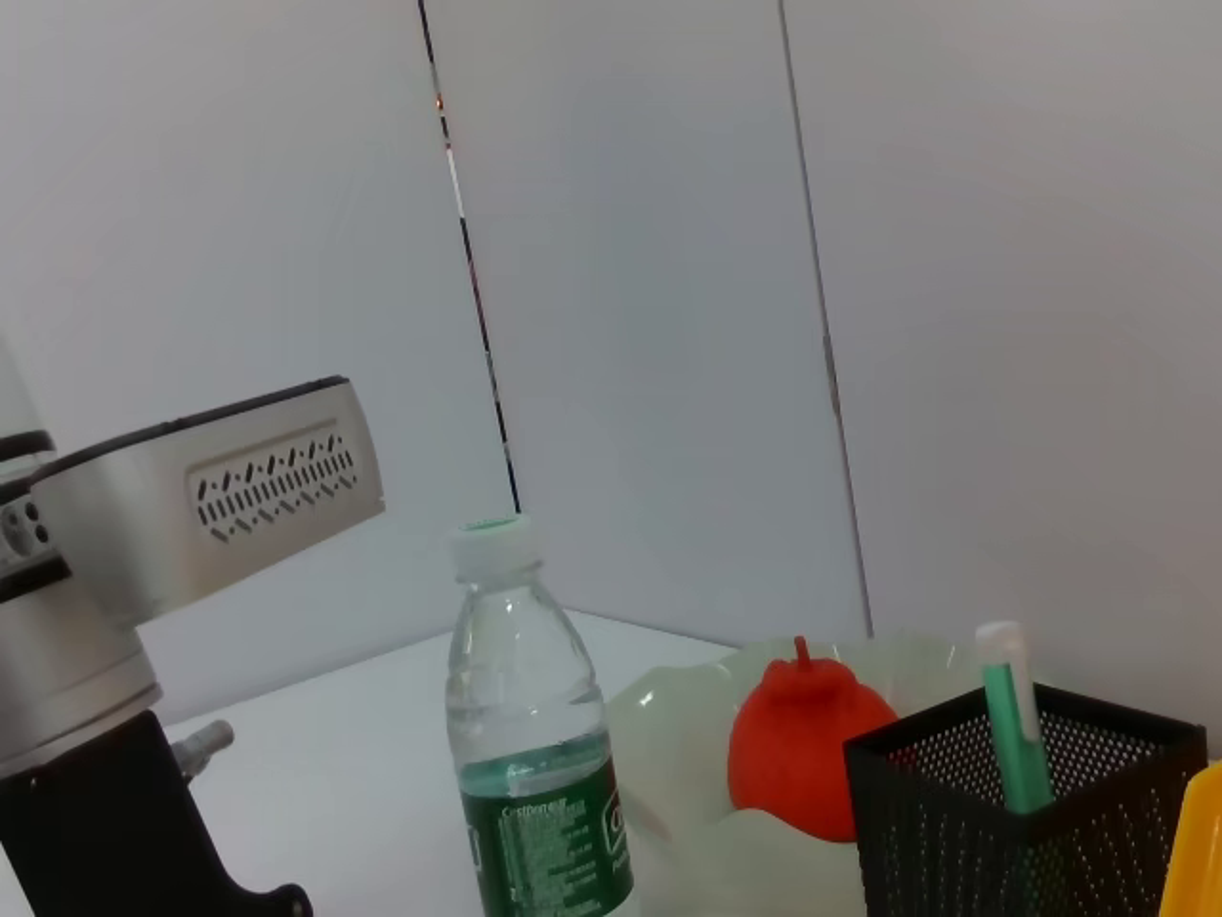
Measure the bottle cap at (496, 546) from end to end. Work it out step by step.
Real size ~ 3.0 cm
Edges: (453, 558), (534, 536)
Size in the image = sqrt((534 - 453)**2 + (558 - 536)**2) = 84 px
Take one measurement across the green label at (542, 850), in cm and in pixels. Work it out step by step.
Real size ~ 5.6 cm
Edges: (476, 864), (624, 834)
Size in the image = sqrt((624 - 476)**2 + (864 - 834)**2) = 151 px
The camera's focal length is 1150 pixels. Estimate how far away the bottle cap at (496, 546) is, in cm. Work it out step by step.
Distance from the camera = focal length * real size / size in the image = 1150 * 3.0 / 84 = 41.1 cm
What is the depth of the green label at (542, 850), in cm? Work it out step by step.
Distance from the camera = focal length * real size / size in the image = 1150 * 5.6 / 151 = 42.6 cm
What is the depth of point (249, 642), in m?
0.904
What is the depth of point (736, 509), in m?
0.768
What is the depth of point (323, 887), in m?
0.561
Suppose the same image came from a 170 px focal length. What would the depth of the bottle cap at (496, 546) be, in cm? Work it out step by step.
Distance from the camera = focal length * real size / size in the image = 170 * 3.0 / 84 = 6.1 cm
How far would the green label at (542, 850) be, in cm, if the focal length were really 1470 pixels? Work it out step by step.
Distance from the camera = focal length * real size / size in the image = 1470 * 5.6 / 151 = 54.5 cm
